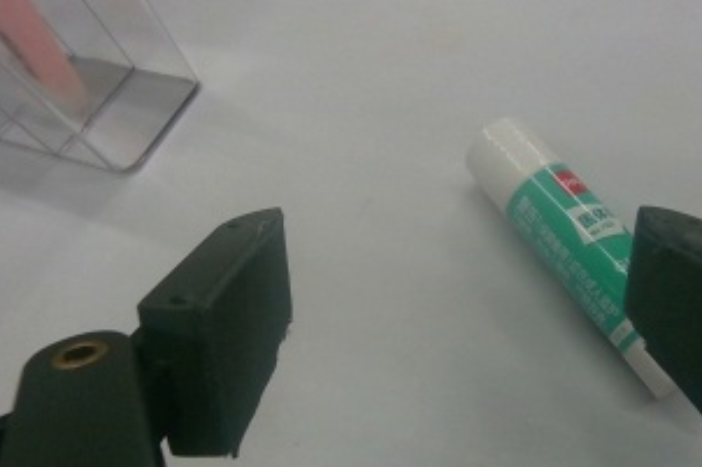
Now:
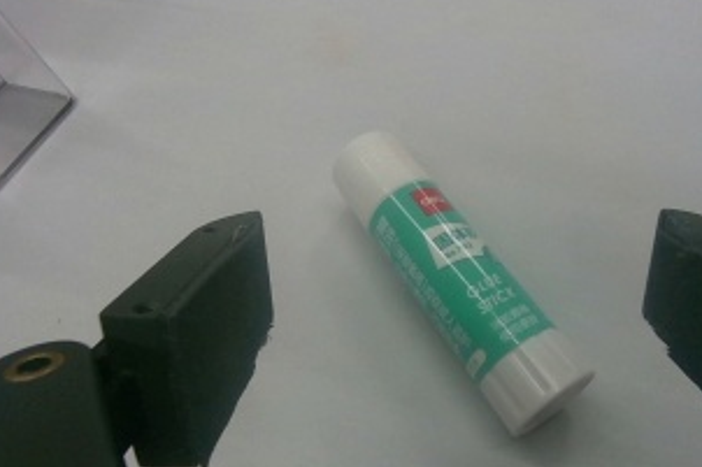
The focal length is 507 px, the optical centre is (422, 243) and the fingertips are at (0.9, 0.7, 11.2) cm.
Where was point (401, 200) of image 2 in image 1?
[542, 182]
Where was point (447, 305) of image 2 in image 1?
[594, 278]
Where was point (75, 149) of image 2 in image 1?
[206, 131]
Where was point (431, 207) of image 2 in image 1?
[570, 189]
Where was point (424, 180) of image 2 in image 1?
[558, 163]
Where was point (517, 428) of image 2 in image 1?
[665, 392]
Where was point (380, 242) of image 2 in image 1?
[519, 220]
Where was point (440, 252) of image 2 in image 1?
[584, 230]
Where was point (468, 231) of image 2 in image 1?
[607, 211]
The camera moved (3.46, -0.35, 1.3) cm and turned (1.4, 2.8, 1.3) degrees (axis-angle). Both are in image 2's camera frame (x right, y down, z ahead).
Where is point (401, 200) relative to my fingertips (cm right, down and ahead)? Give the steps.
Same point in image 1: (542, 182)
Lens distortion: small
With the camera's turn undone = (542, 182) rotated by (-1.4, -2.8, -1.3) degrees = (515, 193)
Parallax in x = 515 − 401 = 114 px
Pixels from centre = 515 − 422 = 93 px
Depth = (focal length × move right − pixels from centre × move ahead) / parallax = (507 × 3.46 − 93 × 1.3) / 114 = (1754.22 − 120.9) / 114 = 1633.32 / 114 = 14.3 cm
Right of the camera = (x − centre x) × depth / focal length = (401 − 422) × 14.3 / 507 = -0.6 cm
Down from the camera = (y − centre y) × depth / focal length = (200 − 243) × 14.3 / 507 = -1.2 cm
Offset = (right, down, depth) − fingertips = (-0.6, -1.2, 14.3) − (0.9, 0.7, 11.2) = (-1.5, -1.9, 3.1) cm
Is that point where the fingertips would close? no
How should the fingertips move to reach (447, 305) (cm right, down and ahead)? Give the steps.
Same point in image 1: (594, 278)
Lens distortion: small
With the camera's turn undone = (594, 278) rotated by (-1.4, -2.8, -1.3) degrees = (568, 286)
Parallax in x = 568 − 447 = 121 px
Pixels from centre = 568 − 422 = 146 px
Depth = (focal length × move right − pixels from centre × move ahead) / parallax = (507 × 3.46 − 146 × 1.3) / 121 = (1754.22 − 189.8) / 121 = 1564.42 / 121 = 12.9 cm
Right of the camera = (x − centre x) × depth / focal length = (447 − 422) × 12.9 / 507 = 0.6 cm
Down from the camera = (y − centre y) × depth / focal length = (305 − 243) × 12.9 / 507 = 1.6 cm
Offset = (right, down, depth) − fingertips = (0.6, 1.6, 12.9) − (0.9, 0.7, 11.2) = (-0.3, 0.9, 1.7) cm
Is that point where the fingertips would close? maybe
